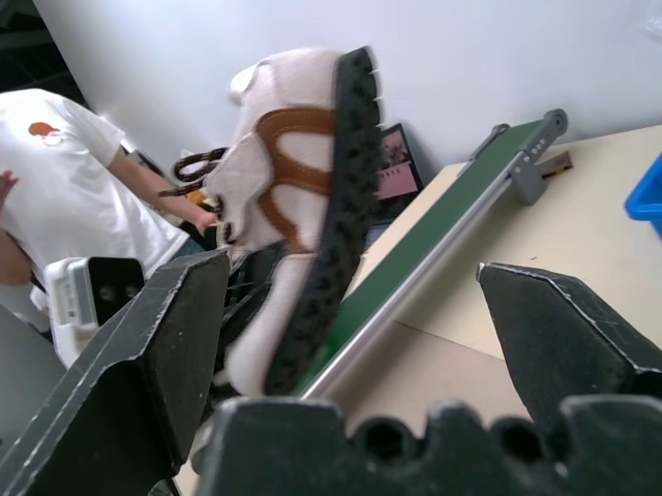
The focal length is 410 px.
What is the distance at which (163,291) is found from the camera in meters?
0.07

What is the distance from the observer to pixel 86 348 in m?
0.06

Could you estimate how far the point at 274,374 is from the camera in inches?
7.12

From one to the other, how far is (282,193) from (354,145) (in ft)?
0.12

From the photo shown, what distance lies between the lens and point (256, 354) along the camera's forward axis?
0.18 m

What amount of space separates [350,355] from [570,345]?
40.8 cm

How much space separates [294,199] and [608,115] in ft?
1.90

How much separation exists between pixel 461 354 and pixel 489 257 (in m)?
0.16

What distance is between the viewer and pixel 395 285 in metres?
0.50

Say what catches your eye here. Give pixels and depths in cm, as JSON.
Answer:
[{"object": "shoe", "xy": [301, 206], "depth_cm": 17.8}]

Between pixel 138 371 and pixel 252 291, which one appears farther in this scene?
pixel 252 291

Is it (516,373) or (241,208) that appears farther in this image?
(241,208)

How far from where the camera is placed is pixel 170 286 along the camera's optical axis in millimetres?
72

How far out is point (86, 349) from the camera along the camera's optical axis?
61 millimetres

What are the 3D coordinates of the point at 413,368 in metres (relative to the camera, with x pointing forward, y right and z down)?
(0.474, 0.100, 0.141)

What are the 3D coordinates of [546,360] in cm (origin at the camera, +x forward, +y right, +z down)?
(7.8, 4.2, 2.2)

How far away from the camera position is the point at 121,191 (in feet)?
3.42

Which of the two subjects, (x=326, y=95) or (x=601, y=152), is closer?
(x=326, y=95)
